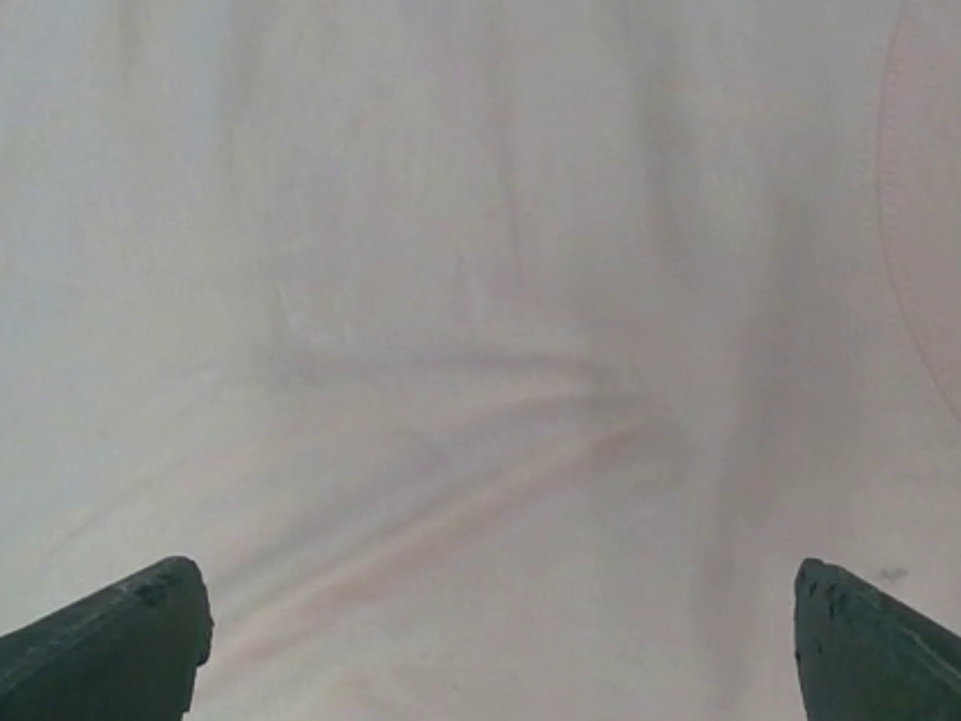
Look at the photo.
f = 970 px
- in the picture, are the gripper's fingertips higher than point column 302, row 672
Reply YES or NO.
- YES.
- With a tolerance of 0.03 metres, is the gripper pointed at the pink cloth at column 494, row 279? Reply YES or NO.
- NO.
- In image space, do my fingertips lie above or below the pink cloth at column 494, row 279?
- Below.
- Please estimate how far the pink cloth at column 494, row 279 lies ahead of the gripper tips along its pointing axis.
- Approx. 0.121 metres.
